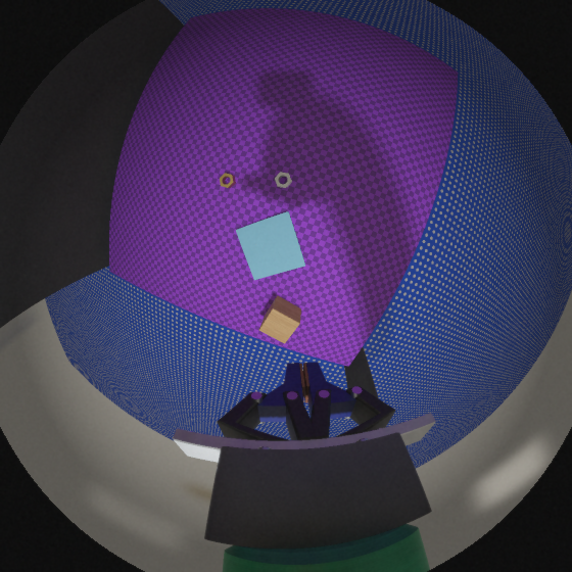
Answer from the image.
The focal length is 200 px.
(1) Tell me the distance between the tile at <271, 246> and the nut at <280, 176>. Give it in mm. Roughly is fine. Answer in JSON.
Solution: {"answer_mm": 128}
(2) Quick check: how far is the cube at <281, 320> from the spot at <433, 285>? Give it in mm. Roughly is fine. Answer in JSON.
Solution: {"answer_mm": 1165}
(3) Is the separation between the tile at <271, 246> and the camera under 510 millimeters? Answer in JSON.
Solution: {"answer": true}
(4) I'd like the distance from the camera to the nut at <280, 176>. Give it in mm. Roughly is fine. Answer in JSON.
Solution: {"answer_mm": 302}
(5) Report the point-to-point distance between the spot at <127, 277> and the spot at <381, 111>. Give it in mm. Roughly is fine. Answer in JSON.
Solution: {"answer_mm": 721}
(6) Can you measure the spot at <164, 320> to the spot at <125, 283>? Give it in mm. Roughly is fine. Answer in JSON.
Solution: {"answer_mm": 498}
